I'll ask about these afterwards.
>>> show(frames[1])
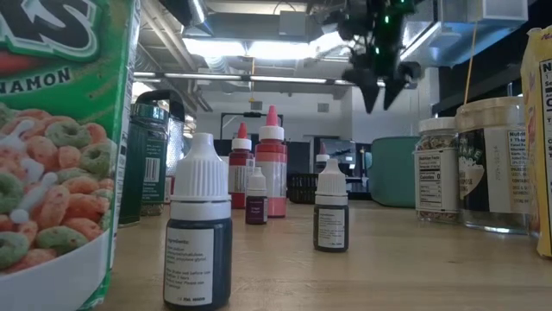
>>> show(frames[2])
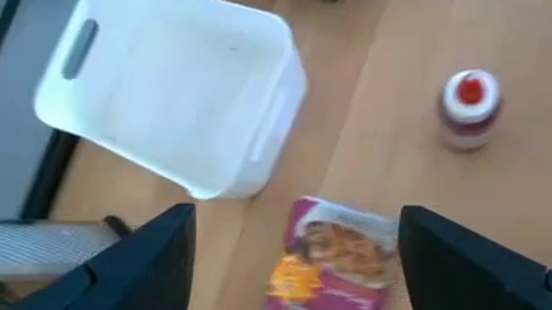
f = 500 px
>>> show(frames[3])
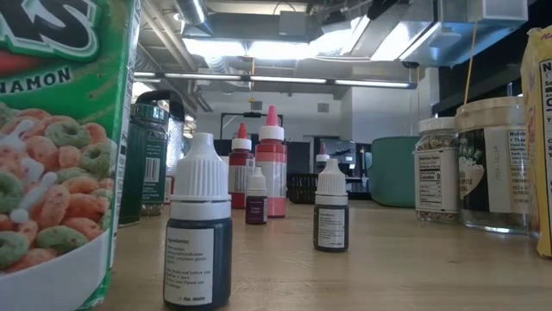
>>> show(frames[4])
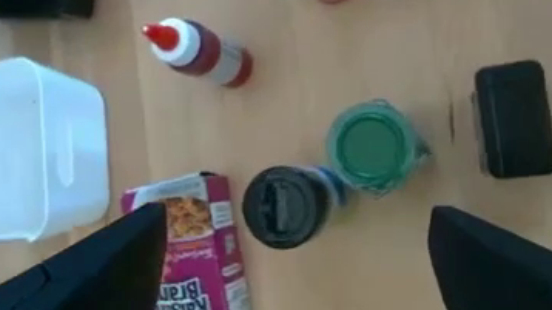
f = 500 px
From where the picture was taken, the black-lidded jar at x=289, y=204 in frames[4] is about 26.6 centimeters away.
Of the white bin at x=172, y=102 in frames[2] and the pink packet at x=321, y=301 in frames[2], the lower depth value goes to the pink packet.
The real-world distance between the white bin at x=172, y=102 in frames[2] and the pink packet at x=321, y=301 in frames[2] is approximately 22.0 centimeters.
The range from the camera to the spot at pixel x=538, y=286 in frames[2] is 7.1 centimeters.
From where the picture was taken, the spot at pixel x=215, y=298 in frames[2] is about 40.7 centimeters away.
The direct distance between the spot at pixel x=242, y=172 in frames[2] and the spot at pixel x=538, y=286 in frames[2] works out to 28.4 centimeters.
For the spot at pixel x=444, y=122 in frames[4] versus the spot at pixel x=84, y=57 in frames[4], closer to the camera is the spot at pixel x=444, y=122 in frames[4].
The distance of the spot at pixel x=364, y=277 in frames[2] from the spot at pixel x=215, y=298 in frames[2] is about 13.5 centimeters.
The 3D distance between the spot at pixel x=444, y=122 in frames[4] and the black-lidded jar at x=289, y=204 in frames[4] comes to 13.9 centimeters.
